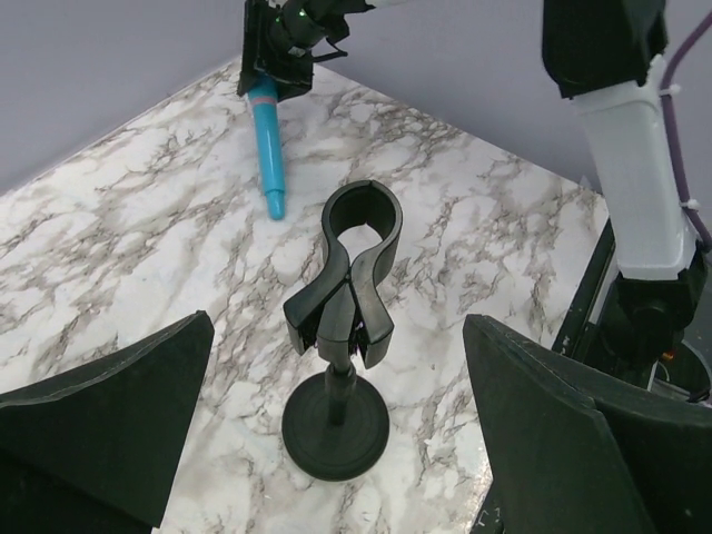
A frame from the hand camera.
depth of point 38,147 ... 60.4 cm
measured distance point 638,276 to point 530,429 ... 40.7 cm
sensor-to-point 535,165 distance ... 75.6 cm
